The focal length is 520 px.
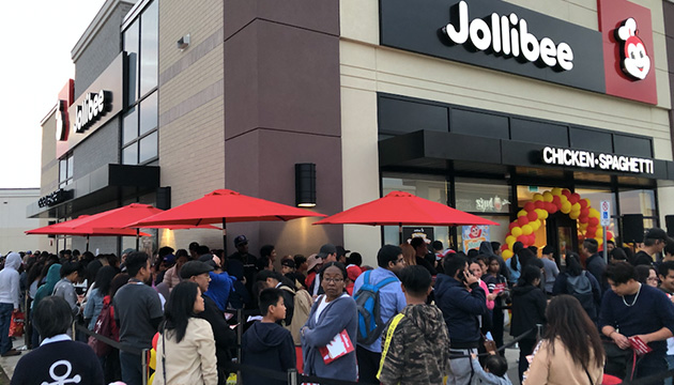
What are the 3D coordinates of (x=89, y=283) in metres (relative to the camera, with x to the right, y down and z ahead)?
(-4.40, 1.62, 9.28)

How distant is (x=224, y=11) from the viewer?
40.4 feet

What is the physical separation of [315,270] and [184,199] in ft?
21.5

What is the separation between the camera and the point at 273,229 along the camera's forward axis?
35.7 ft

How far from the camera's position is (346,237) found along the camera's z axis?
38.1 ft

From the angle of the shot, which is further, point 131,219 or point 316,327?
point 131,219

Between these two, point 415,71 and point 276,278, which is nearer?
point 276,278

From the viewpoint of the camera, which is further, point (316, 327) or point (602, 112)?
point (602, 112)

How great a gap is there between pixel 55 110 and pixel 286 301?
30.8 meters

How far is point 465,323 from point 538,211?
34.8 ft

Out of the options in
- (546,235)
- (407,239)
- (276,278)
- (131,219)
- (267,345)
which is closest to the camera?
(267,345)

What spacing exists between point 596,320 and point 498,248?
3990 millimetres

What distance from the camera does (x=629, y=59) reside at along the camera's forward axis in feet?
58.3

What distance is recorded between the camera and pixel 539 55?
15.3 metres

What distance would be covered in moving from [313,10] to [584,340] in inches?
393

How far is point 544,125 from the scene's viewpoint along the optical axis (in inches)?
621

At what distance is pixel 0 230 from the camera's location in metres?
48.4

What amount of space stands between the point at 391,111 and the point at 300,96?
2.65 meters

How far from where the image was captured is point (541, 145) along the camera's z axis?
41.9 feet

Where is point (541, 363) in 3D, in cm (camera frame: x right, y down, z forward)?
(138, 115, 351)

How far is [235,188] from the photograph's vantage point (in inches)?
453

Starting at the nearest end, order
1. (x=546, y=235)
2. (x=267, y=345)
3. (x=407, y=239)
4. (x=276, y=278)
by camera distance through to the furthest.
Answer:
(x=267, y=345)
(x=276, y=278)
(x=407, y=239)
(x=546, y=235)

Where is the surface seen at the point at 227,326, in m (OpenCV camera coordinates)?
(-1.05, 1.28, 4.98)
